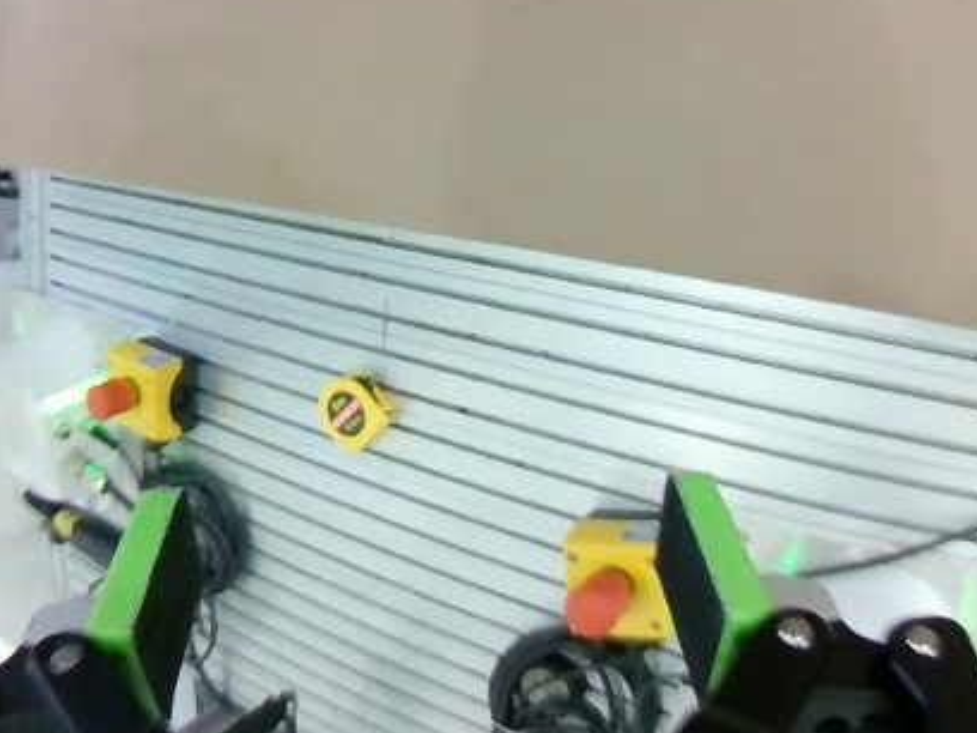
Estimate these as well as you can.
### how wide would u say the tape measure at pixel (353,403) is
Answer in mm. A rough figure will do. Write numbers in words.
Sixty millimetres.

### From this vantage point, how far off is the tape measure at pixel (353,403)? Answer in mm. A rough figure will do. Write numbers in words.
Seven hundred five millimetres.

